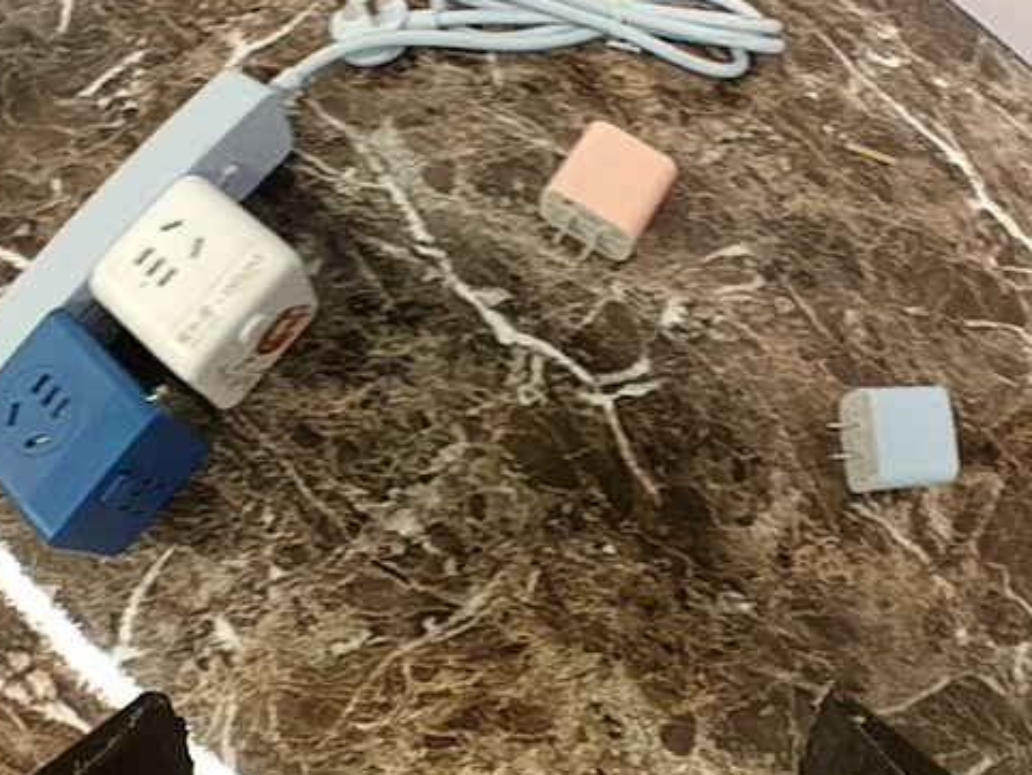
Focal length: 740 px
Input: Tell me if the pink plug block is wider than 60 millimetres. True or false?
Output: False.
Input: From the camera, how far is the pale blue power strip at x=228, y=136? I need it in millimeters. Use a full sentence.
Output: From the viewpoint of this photo, the pale blue power strip at x=228, y=136 is 260 millimetres away.
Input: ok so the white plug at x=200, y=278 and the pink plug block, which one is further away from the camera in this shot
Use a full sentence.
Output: Ranking the white plug at x=200, y=278 and the pink plug block by depth, the farther comes out as the pink plug block.
